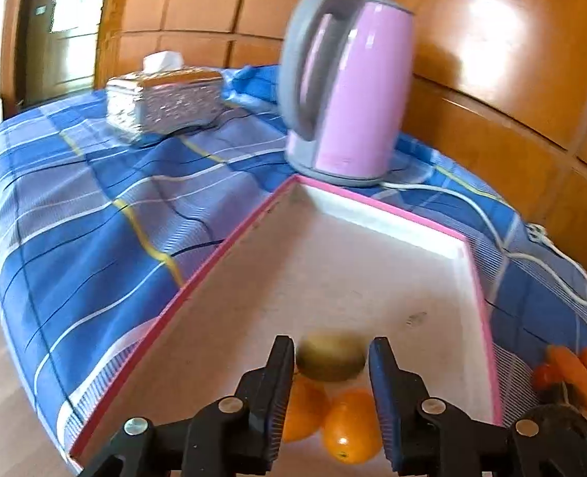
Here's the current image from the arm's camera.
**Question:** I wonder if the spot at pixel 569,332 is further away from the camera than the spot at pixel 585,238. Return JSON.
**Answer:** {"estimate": false}

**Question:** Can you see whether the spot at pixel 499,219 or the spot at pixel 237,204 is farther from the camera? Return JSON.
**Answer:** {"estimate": "spot at pixel 499,219"}

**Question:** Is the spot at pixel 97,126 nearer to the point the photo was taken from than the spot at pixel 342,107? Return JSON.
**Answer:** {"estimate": false}

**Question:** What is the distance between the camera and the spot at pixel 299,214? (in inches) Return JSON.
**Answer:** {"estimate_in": 12.0}

